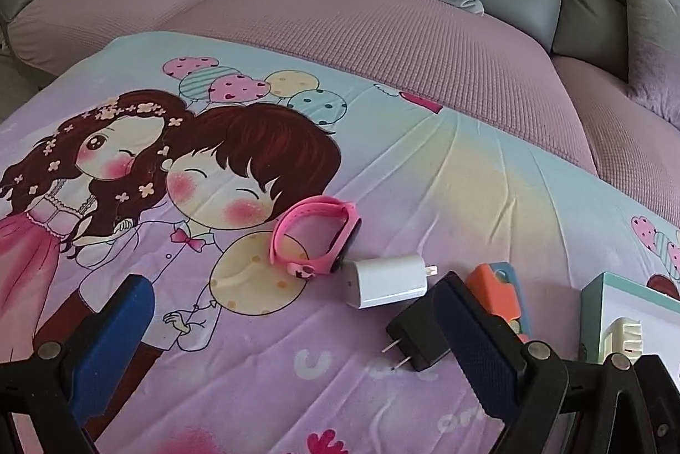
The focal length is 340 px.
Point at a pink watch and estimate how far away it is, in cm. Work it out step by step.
Position in the image: (315, 205)
Edge pixels: (279, 216), (346, 251)
Apparent span = √((346 - 279)² + (251 - 216)²) = 76 px
Physical span ≈ 5.0 cm
Depth = focal length · physical span / apparent span = 340 · 5.0 / 76 = 22.4 cm
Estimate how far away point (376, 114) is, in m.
0.327
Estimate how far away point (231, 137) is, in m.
0.292
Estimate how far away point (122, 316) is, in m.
0.085
